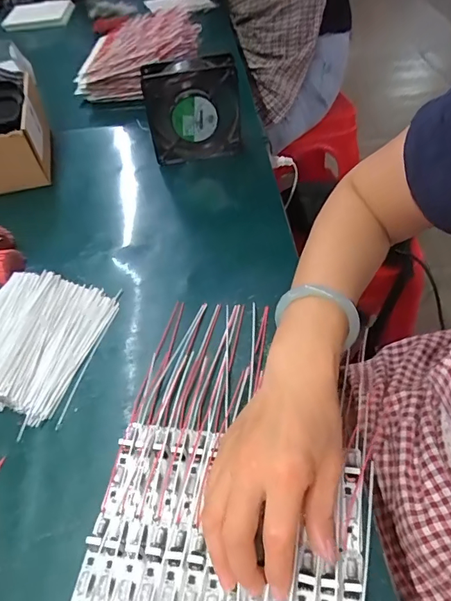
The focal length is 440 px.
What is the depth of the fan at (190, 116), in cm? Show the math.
Edge pixels: (187, 58), (203, 159)
Real span ≈ 13.5 cm
Span in pixels = √((203 - 187)² + (159 - 58)²) = 102 px
Depth = focal length × real span / span in pixels = 440 × 13.5 / 102 = 58.2 cm
